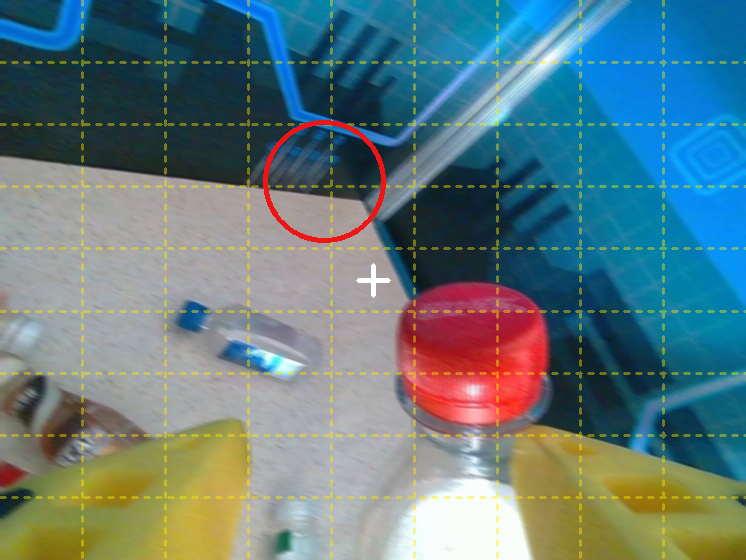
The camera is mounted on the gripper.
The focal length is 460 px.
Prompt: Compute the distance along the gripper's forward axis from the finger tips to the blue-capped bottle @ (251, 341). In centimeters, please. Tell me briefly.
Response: 34 cm forward.

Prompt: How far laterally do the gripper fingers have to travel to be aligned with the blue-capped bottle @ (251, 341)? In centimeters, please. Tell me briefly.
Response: Close to 14 cm left.

